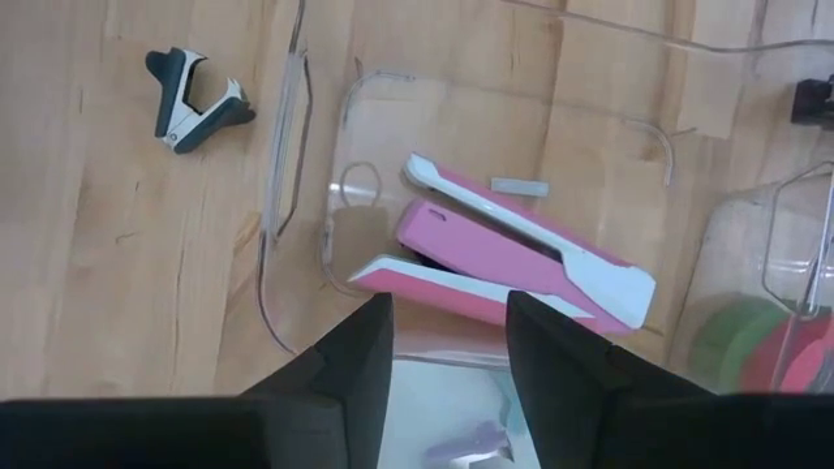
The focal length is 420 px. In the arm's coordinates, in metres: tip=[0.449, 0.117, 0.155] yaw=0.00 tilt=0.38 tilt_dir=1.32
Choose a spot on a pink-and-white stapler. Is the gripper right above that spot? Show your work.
Pink-and-white stapler: pixel (508, 254)
Going straight down, the gripper lands at: (410, 271)
Gap right in the image ~ 0.057 m
Gap up in the image ~ 0.009 m
Image right, in the arm's axes = (cos(yaw), sin(yaw)) = (cos(0.00), sin(0.00)) = (1.000, 0.000)
Image up, in the arm's axes = (-sin(yaw), cos(yaw)) = (0.000, 1.000)
Move = gap right * image right + gap up * image up = 0.057 * (1.000, 0.000) + 0.009 * (0.000, 1.000) = (0.057, 0.009) m
Goal = tip + move = (0.449, 0.117) + (0.057, 0.009) = (0.506, 0.126) m
Length of the move = sqrt(0.057**2 + 0.009**2) = 0.058 m
Lined up (within 0.02 m)? 0.058 >= 0.02, so no
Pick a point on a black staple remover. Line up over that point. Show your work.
Black staple remover: pixel (200, 128)
Going straight down, the gripper lands at: (410, 271)
Gap right in the image ~ -0.121 m
Gap up in the image ~ 0.081 m
Image right, in the arm's axes = (cos(yaw), sin(yaw)) = (cos(0.00), sin(0.00)) = (1.000, 0.000)
Image up, in the arm's axes = (-sin(yaw), cos(yaw)) = (0.000, 1.000)
Move = gap right * image right + gap up * image up = -0.121 * (1.000, 0.000) + 0.081 * (0.000, 1.000) = (-0.121, 0.081) m
Goal = tip + move = (0.449, 0.117) + (-0.121, 0.081) = (0.328, 0.198) m
Length of the move = sqrt((-0.121)**2 + 0.081**2) = 0.146 m
Lined up already (within 0.02 m)? 0.146 >= 0.02, so no
